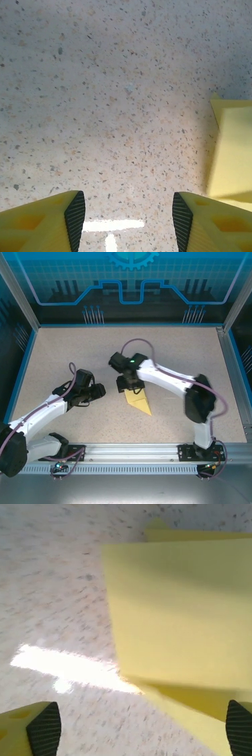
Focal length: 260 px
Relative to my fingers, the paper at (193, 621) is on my right.
